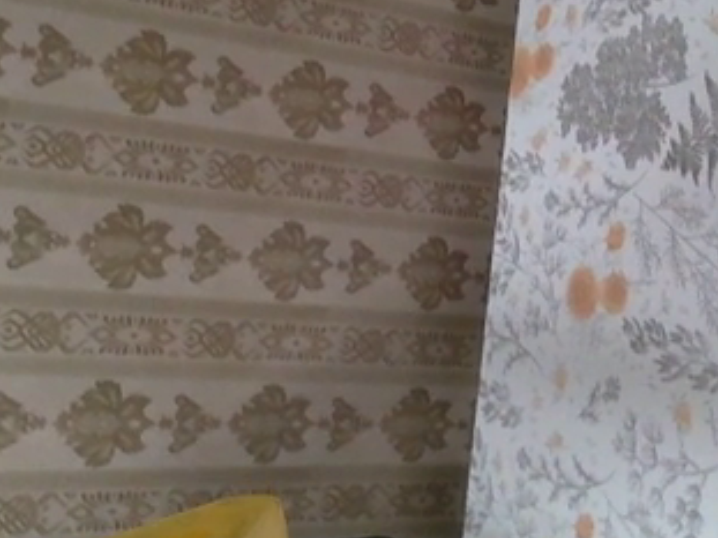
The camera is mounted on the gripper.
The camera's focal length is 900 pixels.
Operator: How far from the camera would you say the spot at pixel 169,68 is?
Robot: It's about 29.7in away.
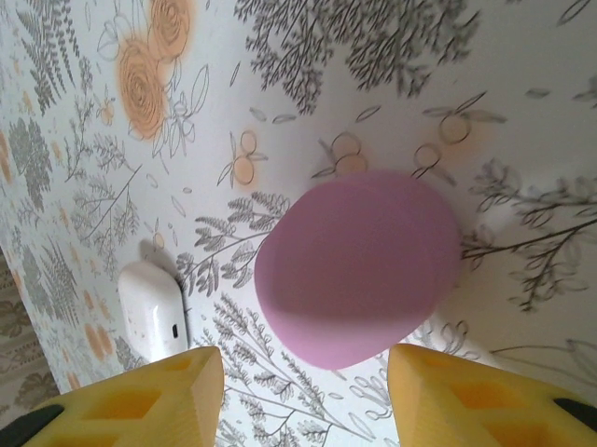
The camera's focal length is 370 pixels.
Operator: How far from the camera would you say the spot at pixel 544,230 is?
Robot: It's about 3.0in away.
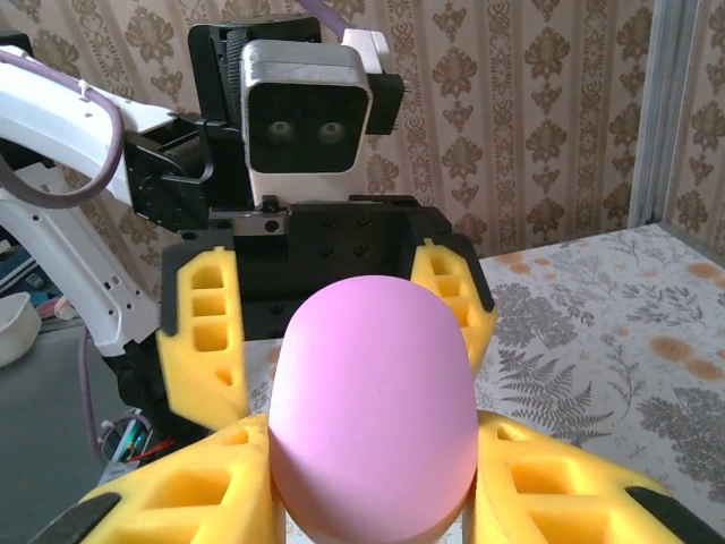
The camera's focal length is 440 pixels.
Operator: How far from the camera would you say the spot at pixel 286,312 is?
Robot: It's about 7.7in away.
